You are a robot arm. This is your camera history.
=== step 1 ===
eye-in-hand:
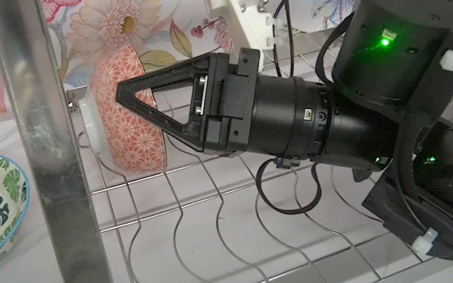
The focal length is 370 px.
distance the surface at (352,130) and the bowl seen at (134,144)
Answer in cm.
16 cm
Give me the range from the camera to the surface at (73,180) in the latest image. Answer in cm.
14 cm
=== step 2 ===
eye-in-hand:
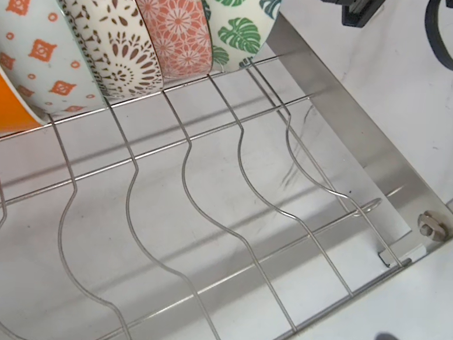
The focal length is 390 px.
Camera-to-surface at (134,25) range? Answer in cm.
19 cm
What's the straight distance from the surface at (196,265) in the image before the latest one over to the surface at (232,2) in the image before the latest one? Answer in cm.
21 cm
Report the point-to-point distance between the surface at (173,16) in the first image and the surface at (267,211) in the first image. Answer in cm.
29 cm
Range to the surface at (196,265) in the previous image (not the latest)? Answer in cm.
33 cm
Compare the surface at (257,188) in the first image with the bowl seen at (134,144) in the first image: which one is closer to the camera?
the bowl seen at (134,144) in the first image
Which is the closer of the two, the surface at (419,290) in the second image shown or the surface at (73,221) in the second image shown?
the surface at (73,221) in the second image shown
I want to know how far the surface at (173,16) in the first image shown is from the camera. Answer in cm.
52 cm
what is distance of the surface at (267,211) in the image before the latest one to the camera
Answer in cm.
38 cm
